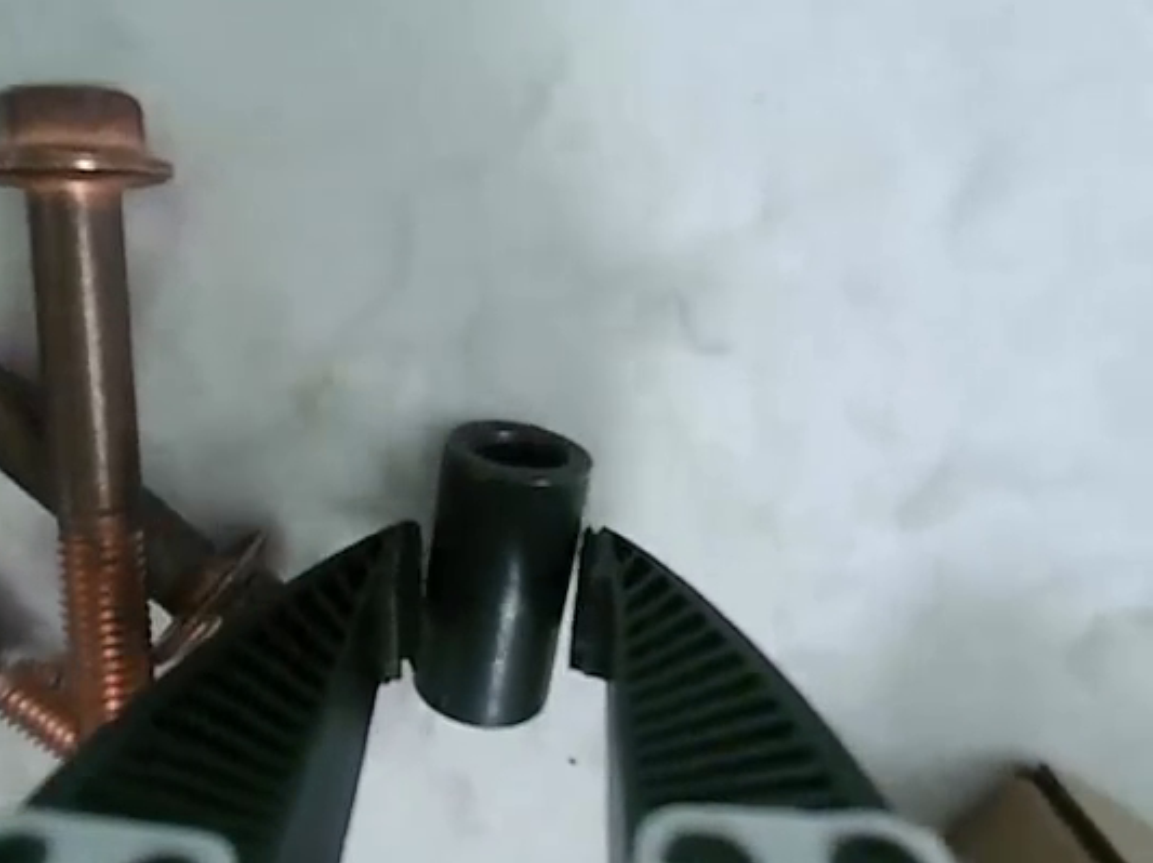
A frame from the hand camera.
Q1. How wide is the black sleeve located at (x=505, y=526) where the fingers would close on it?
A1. 1.8 centimetres

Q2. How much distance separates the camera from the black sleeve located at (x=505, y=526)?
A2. 11.9 centimetres

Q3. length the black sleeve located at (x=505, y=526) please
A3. 4.0 centimetres

